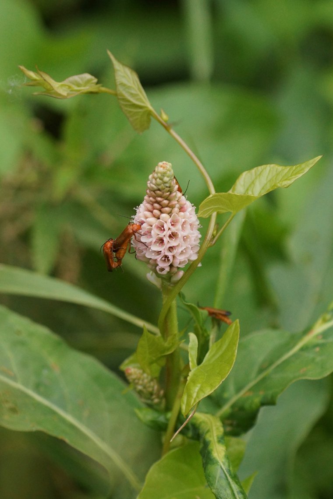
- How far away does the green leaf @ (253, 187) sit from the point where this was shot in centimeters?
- around 18.1 centimeters
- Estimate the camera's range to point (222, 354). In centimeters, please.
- around 17.9 centimeters
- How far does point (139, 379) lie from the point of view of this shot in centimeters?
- around 19.6 centimeters
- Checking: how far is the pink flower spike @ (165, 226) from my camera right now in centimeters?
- around 17.5 centimeters
